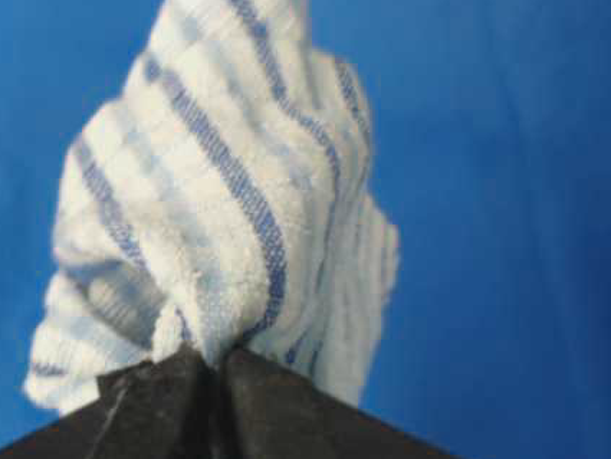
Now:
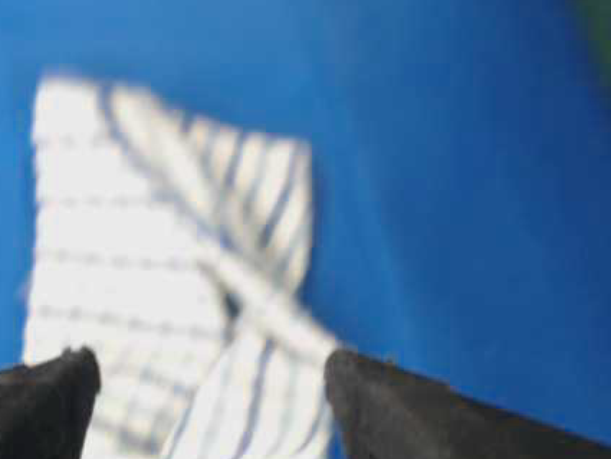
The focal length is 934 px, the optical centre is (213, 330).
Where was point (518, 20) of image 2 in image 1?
out of view
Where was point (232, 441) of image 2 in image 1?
hidden
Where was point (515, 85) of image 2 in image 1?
out of view
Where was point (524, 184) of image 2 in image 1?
out of view
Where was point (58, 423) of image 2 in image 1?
on the gripper
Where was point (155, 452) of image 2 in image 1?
hidden
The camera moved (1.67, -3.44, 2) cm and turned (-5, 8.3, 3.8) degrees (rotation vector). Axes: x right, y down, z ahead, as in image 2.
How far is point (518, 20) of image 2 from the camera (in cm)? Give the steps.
Match in image 1: out of view, so can't triangulate
Depth ≈ 52.3 cm
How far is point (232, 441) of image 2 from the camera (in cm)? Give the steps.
Match in image 1: hidden, so can't triangulate
Depth ≈ 39.2 cm
